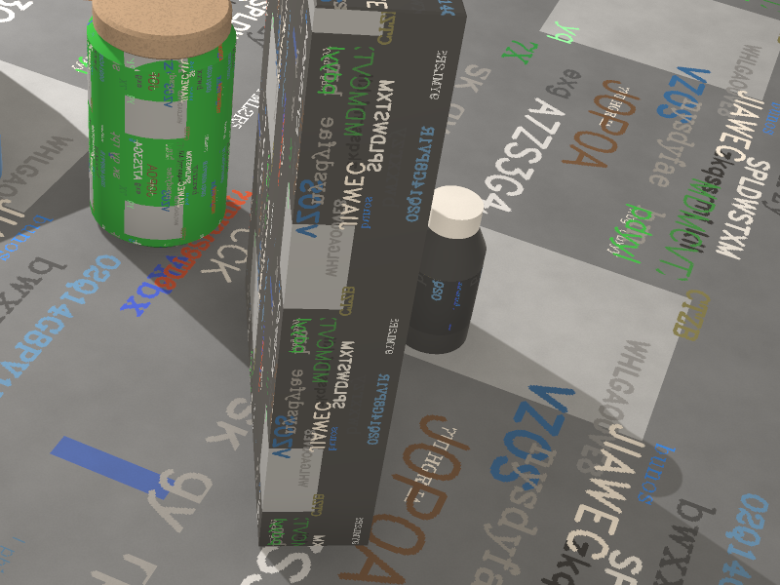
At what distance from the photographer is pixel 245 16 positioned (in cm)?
103.5

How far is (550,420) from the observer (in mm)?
758

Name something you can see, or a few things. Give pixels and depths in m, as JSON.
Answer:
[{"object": "jar", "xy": [160, 117], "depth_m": 0.755}, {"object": "box", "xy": [338, 247], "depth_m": 0.546}]

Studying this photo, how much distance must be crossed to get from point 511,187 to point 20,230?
0.317 metres

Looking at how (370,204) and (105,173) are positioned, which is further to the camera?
(105,173)

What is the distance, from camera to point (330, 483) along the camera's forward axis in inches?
25.29

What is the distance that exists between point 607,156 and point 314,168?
0.477 m

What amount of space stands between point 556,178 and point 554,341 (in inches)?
6.40

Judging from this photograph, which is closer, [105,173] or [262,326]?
[262,326]

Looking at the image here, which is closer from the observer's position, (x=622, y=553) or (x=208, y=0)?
(x=622, y=553)

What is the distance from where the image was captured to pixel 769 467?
0.753m

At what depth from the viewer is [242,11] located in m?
1.040

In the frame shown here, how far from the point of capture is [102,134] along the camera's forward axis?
2.547 ft

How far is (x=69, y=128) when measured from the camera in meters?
0.902

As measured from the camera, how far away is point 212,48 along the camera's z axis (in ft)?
2.448

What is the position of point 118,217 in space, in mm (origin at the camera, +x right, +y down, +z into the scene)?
(-159, -44, 807)

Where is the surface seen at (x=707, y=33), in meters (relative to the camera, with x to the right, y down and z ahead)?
(0.255, -0.208, 1.106)
